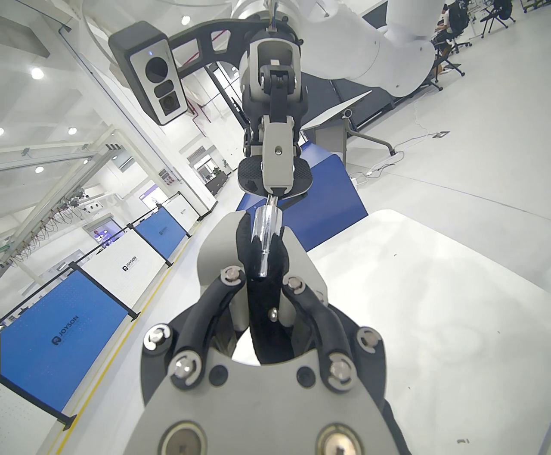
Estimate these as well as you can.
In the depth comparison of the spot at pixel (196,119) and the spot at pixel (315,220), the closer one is the spot at pixel (315,220).
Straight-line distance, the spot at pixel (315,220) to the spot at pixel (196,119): 767.0 centimetres.
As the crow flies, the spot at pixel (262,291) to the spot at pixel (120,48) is 18.0 centimetres.
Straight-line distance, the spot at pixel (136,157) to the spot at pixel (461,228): 615.3 centimetres.
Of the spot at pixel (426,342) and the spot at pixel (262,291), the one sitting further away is the spot at pixel (426,342).
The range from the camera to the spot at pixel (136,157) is 507.9 centimetres.
